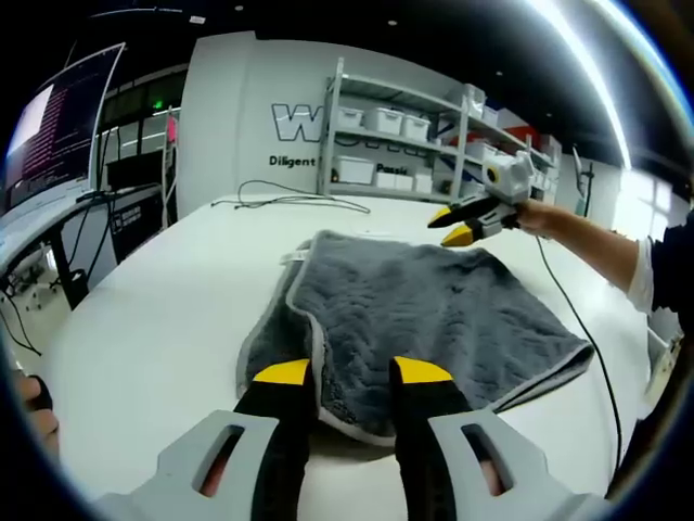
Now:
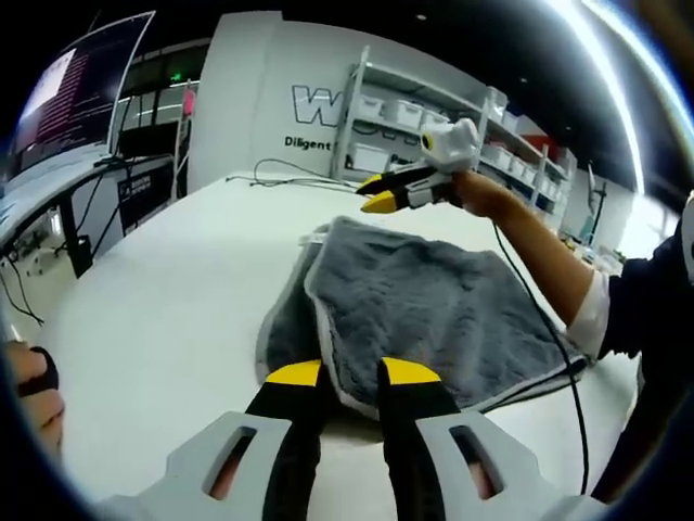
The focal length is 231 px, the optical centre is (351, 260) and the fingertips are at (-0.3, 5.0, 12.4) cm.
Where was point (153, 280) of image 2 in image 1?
[141, 310]
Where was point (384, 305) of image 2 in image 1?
[367, 319]
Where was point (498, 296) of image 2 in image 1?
[492, 295]
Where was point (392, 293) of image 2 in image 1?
[375, 305]
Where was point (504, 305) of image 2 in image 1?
[500, 303]
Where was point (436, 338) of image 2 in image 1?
[424, 347]
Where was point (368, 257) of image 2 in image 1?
[351, 270]
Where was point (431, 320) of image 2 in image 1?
[418, 329]
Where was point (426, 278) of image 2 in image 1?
[413, 285]
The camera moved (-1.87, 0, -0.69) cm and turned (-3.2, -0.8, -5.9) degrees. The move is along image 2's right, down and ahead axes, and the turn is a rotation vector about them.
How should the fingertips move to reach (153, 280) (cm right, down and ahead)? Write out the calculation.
Match in image 1: (141, 310)
Lens distortion: too large to triangulate
Depth ≈ 18.0 cm
Right of the camera ≈ -21.4 cm
Down from the camera ≈ 2.2 cm
Offset = (right, down, depth) − fingertips = (-21.4, 2.2, 18.0) − (-0.3, 5.0, 12.4) = (-21.1, -2.8, 5.6) cm
Is that point where the fingertips would close? no
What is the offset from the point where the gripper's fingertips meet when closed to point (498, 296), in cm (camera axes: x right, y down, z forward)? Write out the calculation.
Match in image 1: (492, 295)
Lens distortion: too large to triangulate
Depth ≈ 26.0 cm
Right of the camera ≈ 19.7 cm
Down from the camera ≈ 4.9 cm
Offset = (right, down, depth) − fingertips = (19.7, 4.9, 26.0) − (-0.3, 5.0, 12.4) = (20.0, -0.1, 13.6) cm
Is that point where the fingertips would close? no
